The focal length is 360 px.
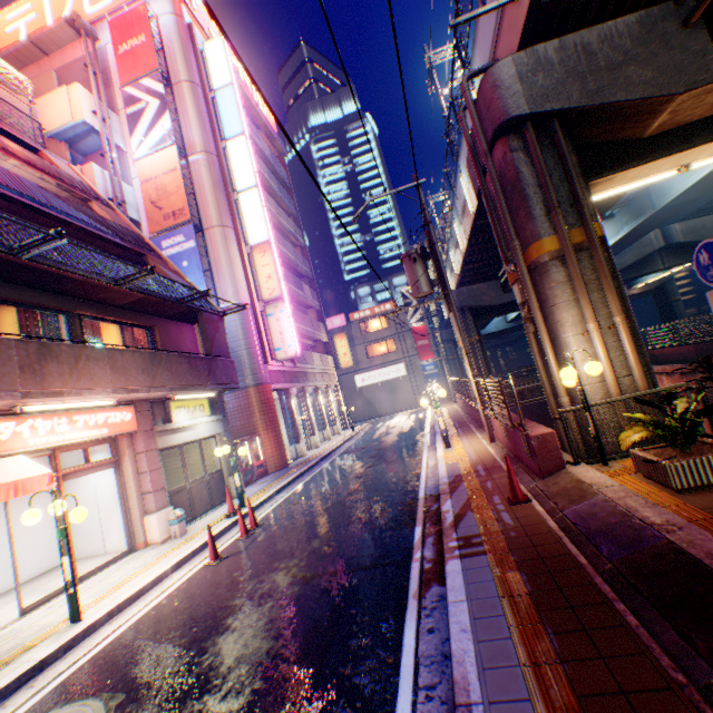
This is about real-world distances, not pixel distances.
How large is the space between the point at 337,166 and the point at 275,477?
244ft

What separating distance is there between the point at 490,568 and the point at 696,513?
264 centimetres

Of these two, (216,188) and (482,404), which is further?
(216,188)

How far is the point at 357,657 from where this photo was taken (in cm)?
405

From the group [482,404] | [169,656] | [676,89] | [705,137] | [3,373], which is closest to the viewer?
[169,656]

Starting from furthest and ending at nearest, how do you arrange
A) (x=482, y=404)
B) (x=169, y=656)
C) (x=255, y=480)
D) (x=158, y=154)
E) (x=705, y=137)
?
(x=158, y=154)
(x=255, y=480)
(x=482, y=404)
(x=705, y=137)
(x=169, y=656)

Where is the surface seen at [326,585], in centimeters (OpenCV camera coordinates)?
(-48, 376, 585)

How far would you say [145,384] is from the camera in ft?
32.3

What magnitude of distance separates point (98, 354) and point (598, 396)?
11.7 meters

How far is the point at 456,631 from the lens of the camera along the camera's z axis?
377 centimetres

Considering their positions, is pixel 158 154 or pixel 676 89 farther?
pixel 158 154

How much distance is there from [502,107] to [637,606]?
30.9ft

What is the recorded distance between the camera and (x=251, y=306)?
1969 cm

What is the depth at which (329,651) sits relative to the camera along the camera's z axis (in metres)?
4.28

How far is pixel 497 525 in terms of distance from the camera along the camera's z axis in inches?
234

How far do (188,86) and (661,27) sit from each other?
73.5 ft

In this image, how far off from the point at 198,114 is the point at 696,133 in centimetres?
2257

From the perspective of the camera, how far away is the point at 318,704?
3.55 m

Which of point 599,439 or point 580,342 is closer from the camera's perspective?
point 599,439

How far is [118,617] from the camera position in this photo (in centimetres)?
658

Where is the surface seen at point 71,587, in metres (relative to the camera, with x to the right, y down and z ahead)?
(-6.59, 5.35, 8.26)

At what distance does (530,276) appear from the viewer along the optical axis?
9.11 metres

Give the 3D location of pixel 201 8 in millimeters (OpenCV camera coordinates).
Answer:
(-10653, -23865, 24438)
